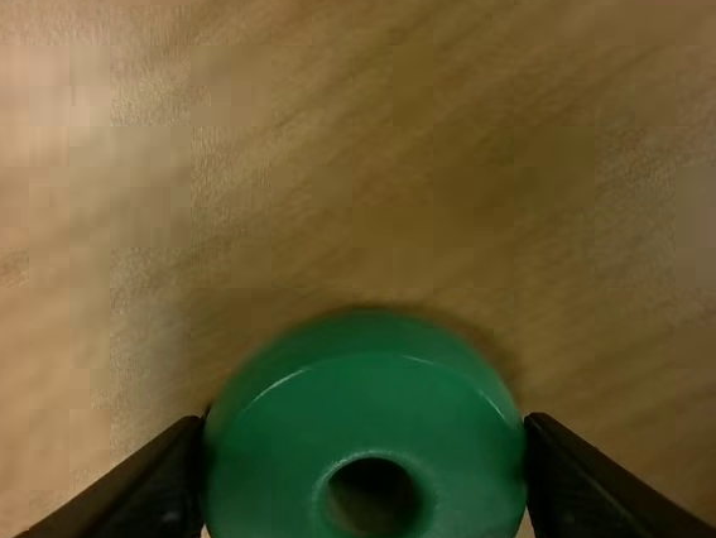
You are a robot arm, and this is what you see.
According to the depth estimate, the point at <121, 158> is 8.2 centimetres from the camera.
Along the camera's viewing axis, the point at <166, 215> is 8.5 centimetres out.
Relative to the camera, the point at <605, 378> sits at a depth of 9.9 centimetres.
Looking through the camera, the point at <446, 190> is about 8.7 centimetres away.
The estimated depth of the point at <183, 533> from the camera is 7.9 centimetres.
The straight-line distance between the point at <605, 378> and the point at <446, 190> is 5.1 centimetres.
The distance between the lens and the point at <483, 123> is 8.5 centimetres.
